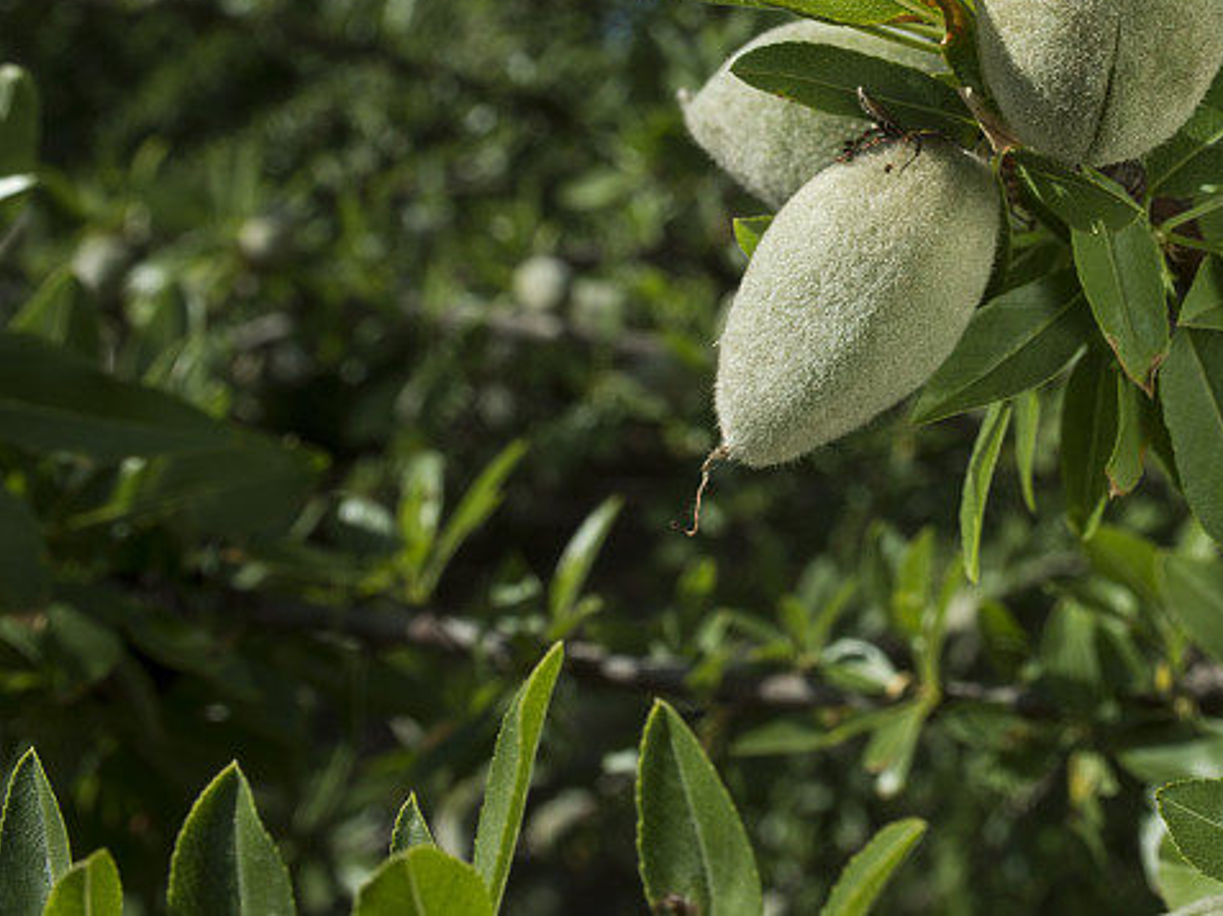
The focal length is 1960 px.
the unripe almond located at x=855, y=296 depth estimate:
19.0 centimetres
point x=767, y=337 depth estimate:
19.4 centimetres
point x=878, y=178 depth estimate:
19.5 centimetres
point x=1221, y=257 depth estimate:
21.5 centimetres
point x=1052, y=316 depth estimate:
21.5 centimetres
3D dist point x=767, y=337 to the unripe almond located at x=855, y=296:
1.1 centimetres
